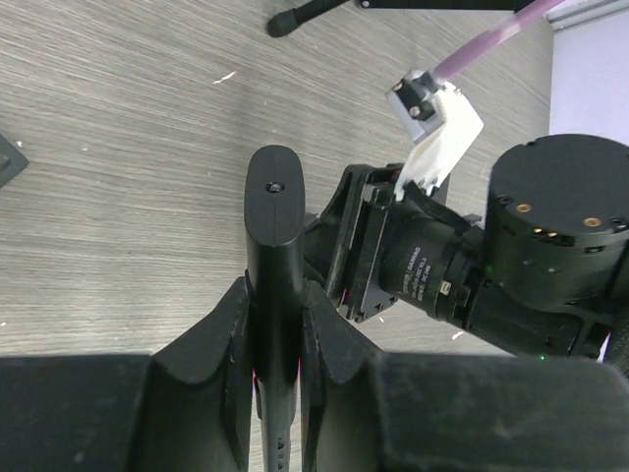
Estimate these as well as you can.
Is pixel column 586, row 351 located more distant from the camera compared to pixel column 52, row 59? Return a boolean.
false
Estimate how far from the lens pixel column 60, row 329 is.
10.0 inches.
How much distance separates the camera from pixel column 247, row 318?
It's roughly 4.2 inches from the lens.
